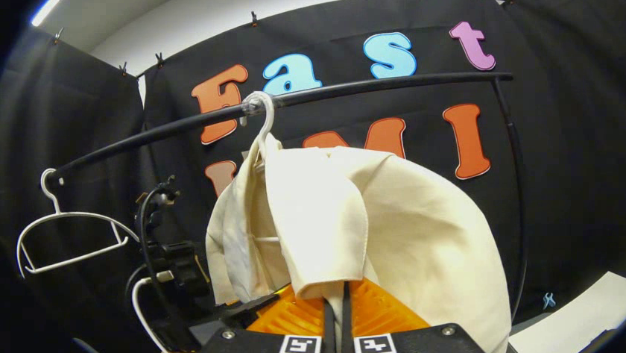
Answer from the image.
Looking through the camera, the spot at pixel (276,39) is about 826mm away.
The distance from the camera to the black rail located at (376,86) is 284mm.
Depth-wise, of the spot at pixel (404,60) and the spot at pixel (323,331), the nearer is the spot at pixel (323,331).
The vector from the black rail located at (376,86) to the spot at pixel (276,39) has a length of 779mm.
